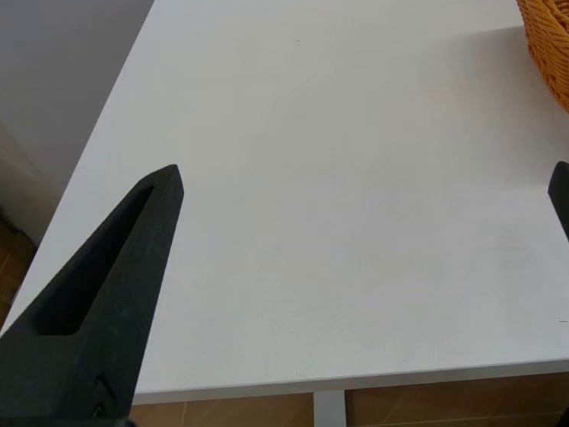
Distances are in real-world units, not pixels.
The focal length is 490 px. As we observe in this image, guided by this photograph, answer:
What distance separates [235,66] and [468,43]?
0.232 m

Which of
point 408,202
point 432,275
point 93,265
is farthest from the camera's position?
point 408,202

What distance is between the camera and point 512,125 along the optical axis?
0.373 meters

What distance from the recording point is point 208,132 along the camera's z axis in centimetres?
44.0

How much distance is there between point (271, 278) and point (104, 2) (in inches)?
22.75

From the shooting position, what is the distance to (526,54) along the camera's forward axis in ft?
1.392

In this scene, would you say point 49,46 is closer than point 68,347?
No

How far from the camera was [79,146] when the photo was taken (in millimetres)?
949

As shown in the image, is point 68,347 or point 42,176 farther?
point 42,176

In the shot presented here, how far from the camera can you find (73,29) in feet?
2.492

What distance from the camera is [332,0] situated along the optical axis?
1.802 feet

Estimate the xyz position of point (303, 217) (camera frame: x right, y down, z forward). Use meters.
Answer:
(0.014, 0.003, 0.358)

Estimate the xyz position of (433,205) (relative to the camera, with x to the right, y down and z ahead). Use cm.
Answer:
(10.6, -0.6, 34.0)

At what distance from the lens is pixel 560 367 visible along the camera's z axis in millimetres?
257

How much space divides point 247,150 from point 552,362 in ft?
0.898

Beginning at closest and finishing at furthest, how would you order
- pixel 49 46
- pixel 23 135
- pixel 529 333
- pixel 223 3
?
pixel 529 333 < pixel 223 3 < pixel 49 46 < pixel 23 135

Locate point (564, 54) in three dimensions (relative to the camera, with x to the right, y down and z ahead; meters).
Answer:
(0.192, -0.109, 0.314)

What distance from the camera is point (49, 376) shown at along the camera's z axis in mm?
71

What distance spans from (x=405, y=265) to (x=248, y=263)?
107mm

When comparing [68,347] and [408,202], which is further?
[408,202]

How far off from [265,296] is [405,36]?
30.9 centimetres

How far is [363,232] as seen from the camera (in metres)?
0.338

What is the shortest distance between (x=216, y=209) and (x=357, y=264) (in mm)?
120
